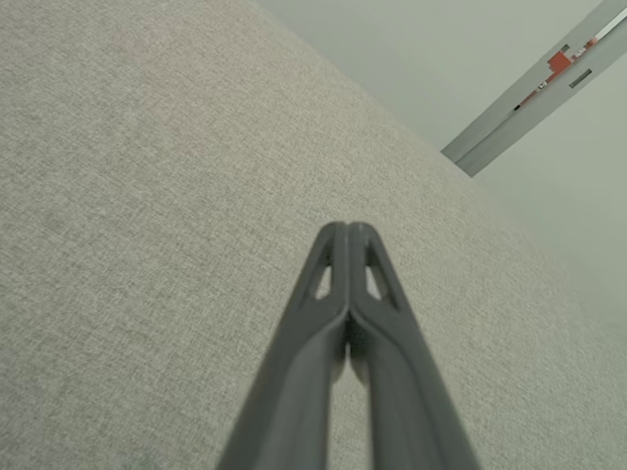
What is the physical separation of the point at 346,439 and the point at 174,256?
0.350 ft

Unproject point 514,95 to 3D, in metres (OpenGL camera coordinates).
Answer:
(0.306, 0.213, -0.710)

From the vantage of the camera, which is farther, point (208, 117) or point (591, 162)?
point (591, 162)

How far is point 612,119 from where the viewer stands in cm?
69.7

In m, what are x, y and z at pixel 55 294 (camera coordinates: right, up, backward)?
(-0.091, -0.021, -0.173)

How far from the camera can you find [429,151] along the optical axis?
1.485 ft

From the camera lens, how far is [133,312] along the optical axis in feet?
0.609

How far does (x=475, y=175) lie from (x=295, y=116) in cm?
55.6

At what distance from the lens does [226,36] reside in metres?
0.344

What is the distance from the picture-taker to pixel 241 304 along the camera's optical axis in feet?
0.703

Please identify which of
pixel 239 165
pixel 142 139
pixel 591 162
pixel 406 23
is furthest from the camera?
pixel 591 162

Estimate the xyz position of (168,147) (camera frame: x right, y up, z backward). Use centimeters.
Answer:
(-7.2, 4.4, -24.2)

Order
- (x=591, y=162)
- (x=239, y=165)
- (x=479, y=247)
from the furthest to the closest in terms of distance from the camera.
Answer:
(x=591, y=162) > (x=479, y=247) > (x=239, y=165)

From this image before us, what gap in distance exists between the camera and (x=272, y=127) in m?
0.303

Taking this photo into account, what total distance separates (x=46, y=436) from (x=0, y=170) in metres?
0.101

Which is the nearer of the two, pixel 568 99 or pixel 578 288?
pixel 578 288

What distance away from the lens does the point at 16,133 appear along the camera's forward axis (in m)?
0.199

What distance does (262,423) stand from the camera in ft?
0.204

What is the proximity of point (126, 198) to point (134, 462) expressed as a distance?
10.6 cm

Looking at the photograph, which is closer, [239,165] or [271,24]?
[239,165]

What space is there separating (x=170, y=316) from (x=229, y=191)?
78 mm

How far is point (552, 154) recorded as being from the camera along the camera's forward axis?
0.750 meters

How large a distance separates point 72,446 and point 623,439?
1.156 ft
